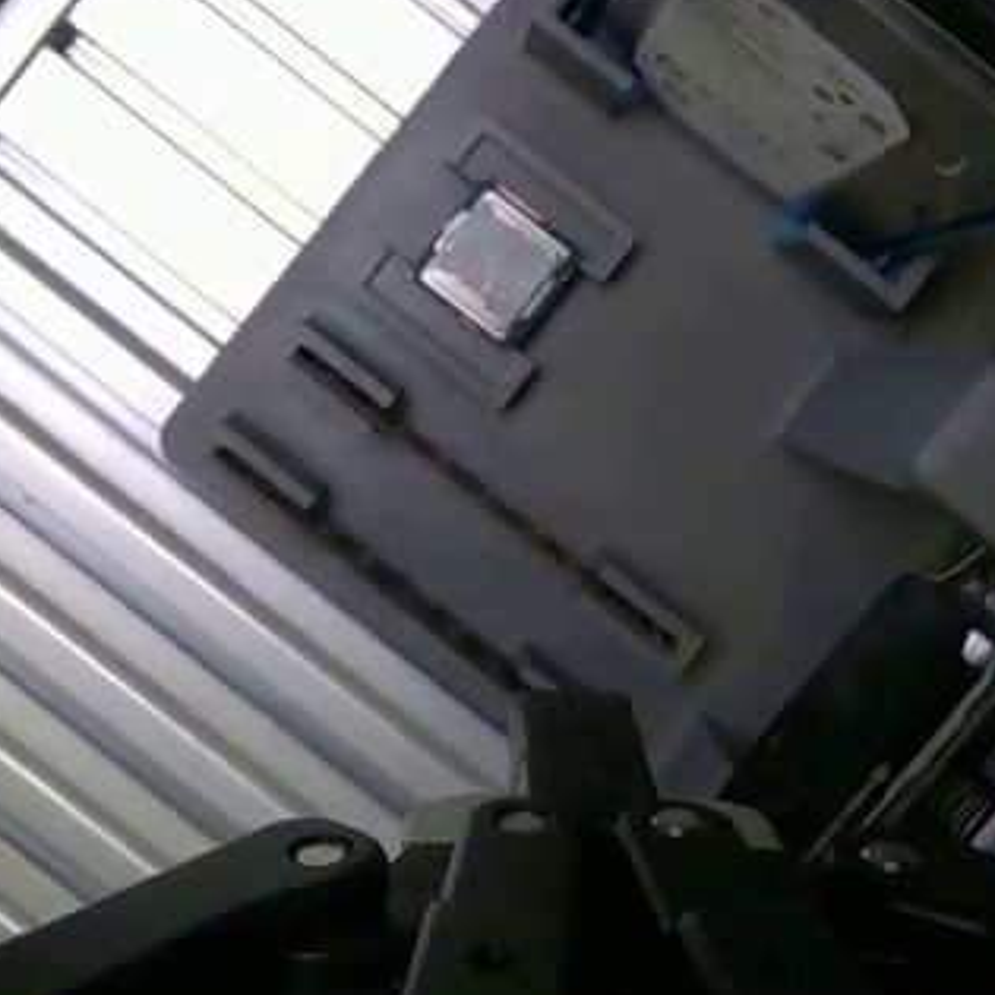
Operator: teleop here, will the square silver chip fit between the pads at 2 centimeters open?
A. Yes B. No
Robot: B. No
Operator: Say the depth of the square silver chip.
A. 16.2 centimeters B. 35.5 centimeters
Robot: B. 35.5 centimeters
